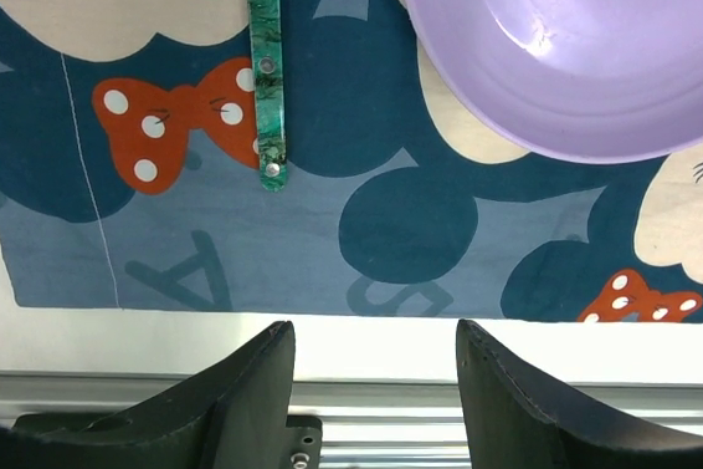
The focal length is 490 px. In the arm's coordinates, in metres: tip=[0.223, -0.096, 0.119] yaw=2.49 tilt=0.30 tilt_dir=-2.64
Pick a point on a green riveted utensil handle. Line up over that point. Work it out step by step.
Green riveted utensil handle: at (266, 31)
Going straight down, the gripper lands at: (348, 186)
Error right in the picture ≈ -0.030 m
Error up in the picture ≈ 0.072 m
Picture right, in the arm's axes = (cos(yaw), sin(yaw)) = (cos(2.49), sin(2.49)) = (-0.795, 0.606)
Picture up, in the arm's axes = (-sin(yaw), cos(yaw)) = (-0.606, -0.795)
Move = error right × picture right + error up × picture up = -0.030 × (-0.795, 0.606) + 0.072 × (-0.606, -0.795) = (-0.020, -0.075) m
Goal = tip + move = (0.223, -0.096) + (-0.020, -0.075) = (0.203, -0.171) m
Length of the move = √((-0.020)² + (-0.075)²) = 0.078 m
Already lined up (within 0.02 m)? 0.078 ≥ 0.02, so no
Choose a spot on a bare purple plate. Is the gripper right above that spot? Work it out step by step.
Bare purple plate: at (589, 65)
Going straight down, the gripper lands at: (348, 186)
Error right in the picture ≈ 0.106 m
Error up in the picture ≈ 0.054 m
Picture right, in the arm's axes = (cos(yaw), sin(yaw)) = (cos(2.49), sin(2.49)) = (-0.795, 0.606)
Picture up, in the arm's axes = (-sin(yaw), cos(yaw)) = (-0.606, -0.795)
Move = error right × picture right + error up × picture up = 0.106 × (-0.795, 0.606) + 0.054 × (-0.606, -0.795) = (-0.117, 0.021) m
Goal = tip + move = (0.223, -0.096) + (-0.117, 0.021) = (0.106, -0.075) m
Length of the move = √((-0.117)² + 0.021²) = 0.119 m
Lined up (within 0.02 m)? 0.119 ≥ 0.02, so no
